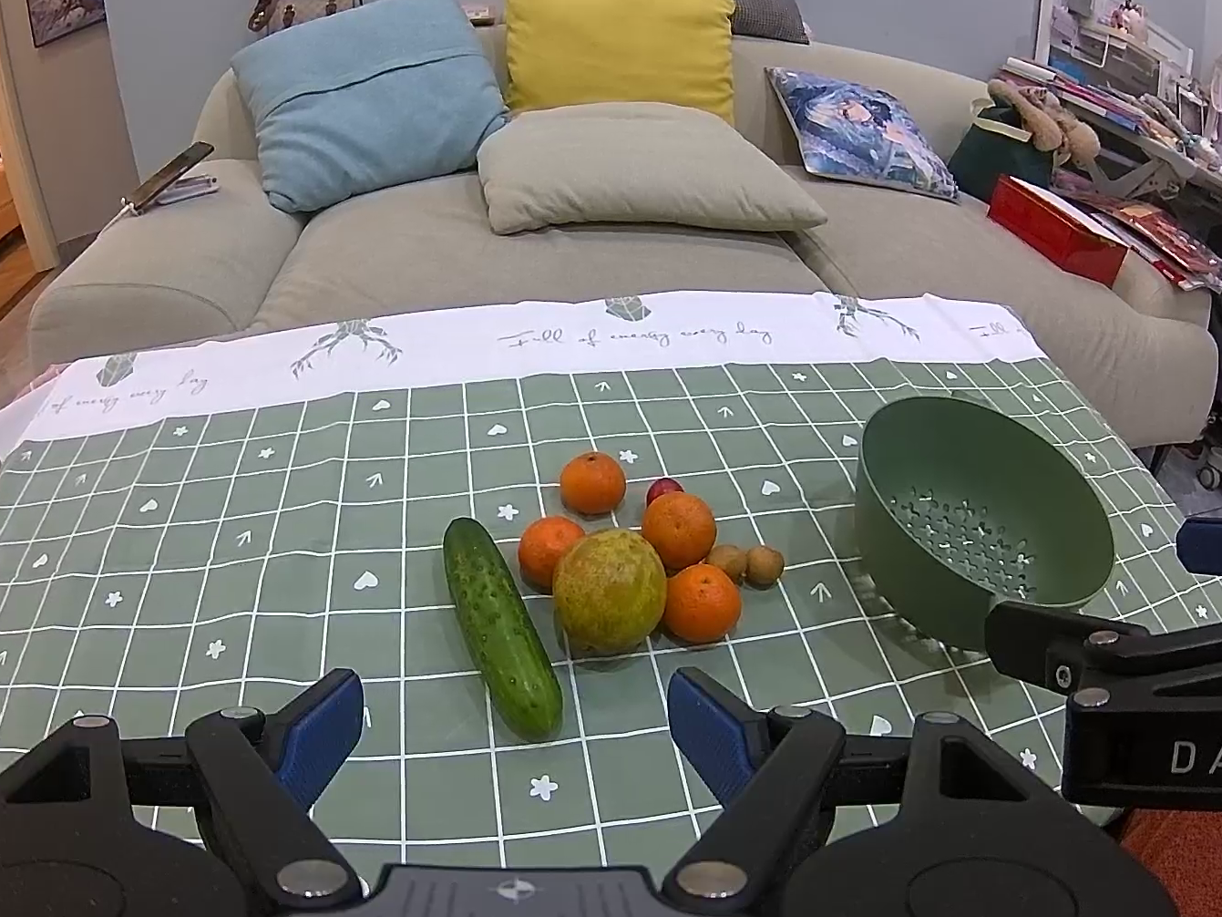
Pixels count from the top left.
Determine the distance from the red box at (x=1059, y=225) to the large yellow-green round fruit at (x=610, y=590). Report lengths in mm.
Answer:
It comes to 1147 millimetres.
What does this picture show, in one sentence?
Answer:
It shows black gripper jaws in front of a table with fruit, a cucumber and a green bowl, with a sofa behind.
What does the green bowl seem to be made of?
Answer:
It seems to be made of plastic.
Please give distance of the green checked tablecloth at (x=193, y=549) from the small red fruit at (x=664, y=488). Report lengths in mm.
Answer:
Close to 336 millimetres.
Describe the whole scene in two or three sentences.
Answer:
A table in a living room is covered with a green and white cloth, with a cucumber, several orange citrus fruits, a larger yellow-green fruit and a few smaller items grouped near the middle. A green bowl with holes in its base sits to the right, and black gripper jaws with blue pads reach in from the bottom. Behind the table is a beige sofa with several cushions, and a cluttered desk stands at the right.
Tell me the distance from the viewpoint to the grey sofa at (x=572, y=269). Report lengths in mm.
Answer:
I'd estimate 756 millimetres.
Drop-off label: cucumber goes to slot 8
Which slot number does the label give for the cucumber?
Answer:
Slot 8
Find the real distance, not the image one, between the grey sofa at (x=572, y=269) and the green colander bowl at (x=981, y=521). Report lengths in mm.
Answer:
It comes to 524 millimetres.
